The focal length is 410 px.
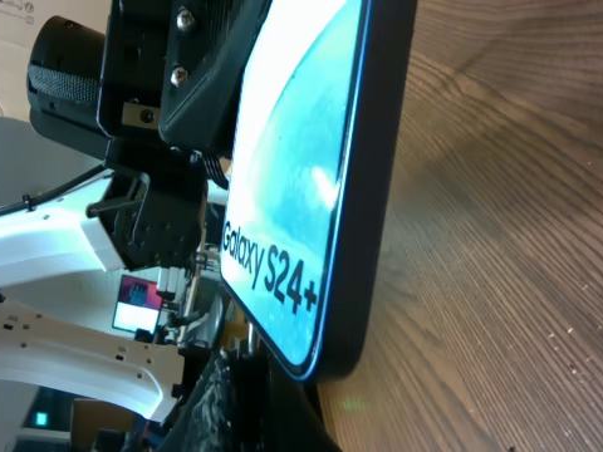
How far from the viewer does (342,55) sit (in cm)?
6.0

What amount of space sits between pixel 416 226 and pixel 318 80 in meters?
0.318

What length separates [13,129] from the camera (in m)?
4.016

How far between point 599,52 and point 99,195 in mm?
316

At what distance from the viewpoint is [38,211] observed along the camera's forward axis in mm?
280

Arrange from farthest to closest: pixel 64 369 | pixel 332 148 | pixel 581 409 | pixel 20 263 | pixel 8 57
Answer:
pixel 8 57 → pixel 64 369 → pixel 20 263 → pixel 581 409 → pixel 332 148

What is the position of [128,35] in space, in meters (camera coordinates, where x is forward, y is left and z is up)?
(0.156, 0.069, 0.077)

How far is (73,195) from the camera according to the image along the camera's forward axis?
0.286 meters

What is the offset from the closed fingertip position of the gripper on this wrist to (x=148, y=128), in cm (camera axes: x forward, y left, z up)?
(7.5, 5.6, 7.6)

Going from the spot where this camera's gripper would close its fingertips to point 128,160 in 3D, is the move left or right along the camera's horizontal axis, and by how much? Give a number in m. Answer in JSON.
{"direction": "left", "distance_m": 0.100}

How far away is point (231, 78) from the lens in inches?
4.90

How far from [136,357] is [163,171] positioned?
228 millimetres

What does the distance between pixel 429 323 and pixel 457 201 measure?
0.096 meters

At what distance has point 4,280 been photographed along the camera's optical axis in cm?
28.8

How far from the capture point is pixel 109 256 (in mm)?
275

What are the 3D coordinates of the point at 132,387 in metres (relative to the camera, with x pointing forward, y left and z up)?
(0.379, 0.164, -0.156)

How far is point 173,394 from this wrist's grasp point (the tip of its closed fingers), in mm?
342

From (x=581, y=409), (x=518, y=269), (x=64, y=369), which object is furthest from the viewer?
(x=64, y=369)

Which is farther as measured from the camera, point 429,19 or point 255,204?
point 429,19

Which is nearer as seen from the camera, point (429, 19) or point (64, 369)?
point (64, 369)

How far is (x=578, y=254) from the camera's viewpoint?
0.224 metres

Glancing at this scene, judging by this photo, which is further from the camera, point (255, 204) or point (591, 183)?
point (591, 183)

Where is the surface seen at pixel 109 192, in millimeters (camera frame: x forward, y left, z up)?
(278, 137, 24)

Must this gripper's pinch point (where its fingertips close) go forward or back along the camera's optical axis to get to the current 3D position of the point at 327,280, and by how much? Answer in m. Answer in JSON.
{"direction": "back", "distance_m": 0.037}

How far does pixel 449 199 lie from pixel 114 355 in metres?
0.335

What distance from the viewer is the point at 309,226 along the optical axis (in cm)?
6.5

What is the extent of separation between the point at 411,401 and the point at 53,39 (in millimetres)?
343
